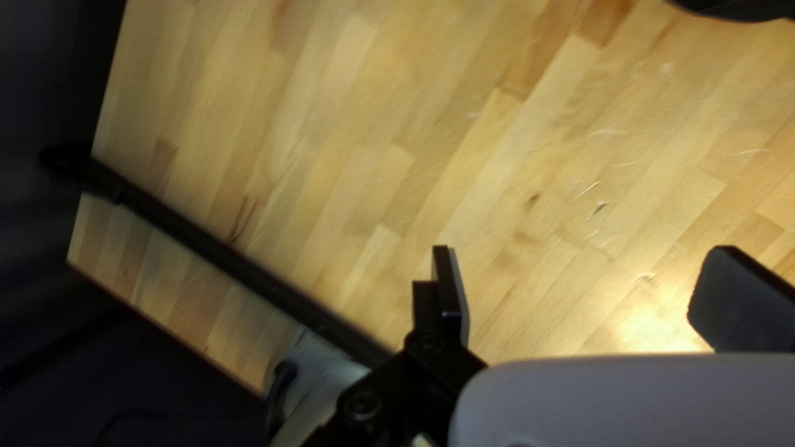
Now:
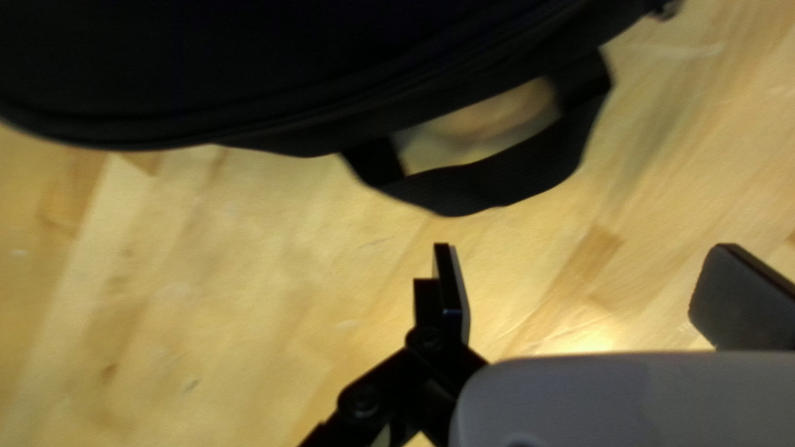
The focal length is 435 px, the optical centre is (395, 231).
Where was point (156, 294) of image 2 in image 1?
[585, 139]
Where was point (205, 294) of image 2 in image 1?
[628, 137]
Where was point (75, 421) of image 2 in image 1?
[495, 240]
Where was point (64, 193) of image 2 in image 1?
[522, 66]
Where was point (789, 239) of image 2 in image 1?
out of view
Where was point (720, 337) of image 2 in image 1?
on the gripper
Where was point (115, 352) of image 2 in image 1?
[540, 186]
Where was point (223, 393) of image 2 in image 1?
[626, 212]
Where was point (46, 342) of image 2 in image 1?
[483, 181]
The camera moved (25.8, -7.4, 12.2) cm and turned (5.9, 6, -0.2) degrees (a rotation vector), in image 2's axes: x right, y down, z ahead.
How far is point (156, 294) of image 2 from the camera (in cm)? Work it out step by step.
In image 1: (585, 139)
Lens distortion: small
Without the rotation = (585, 139) rotated by (-5.9, -6, 0.2) degrees = (531, 188)
Shift in x = 531 - 156 = 375 px
Pixels from centre = 531 - 395 = 136 px
Depth = (focal length * move right - pixels from centre * move ahead) / shift = (435 * 25.8 - 136 * 12.2) / 375 = (11223 - 1659.2) / 375 = 9563.8 / 375 = 25.5 cm
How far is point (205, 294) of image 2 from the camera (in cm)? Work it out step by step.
In image 1: (628, 137)
Lens distortion: small
Without the rotation = (628, 137) rotated by (-5.9, -6, 0.2) degrees = (569, 187)
Shift in x = 569 - 205 = 364 px
Pixels from centre = 569 - 395 = 174 px
Depth = (focal length * move right - pixels from centre * move ahead) / shift = (435 * 25.8 - 174 * 12.2) / 364 = (11223 - 2122.8) / 364 = 9100.2 / 364 = 25.0 cm
